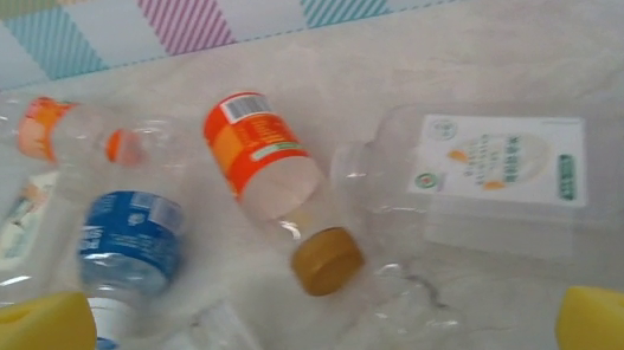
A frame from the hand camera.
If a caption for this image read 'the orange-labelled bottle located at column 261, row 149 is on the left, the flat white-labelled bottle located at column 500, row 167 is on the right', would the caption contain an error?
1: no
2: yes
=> 1
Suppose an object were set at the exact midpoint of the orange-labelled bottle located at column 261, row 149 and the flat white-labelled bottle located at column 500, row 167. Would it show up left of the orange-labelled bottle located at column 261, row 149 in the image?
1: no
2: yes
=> 1
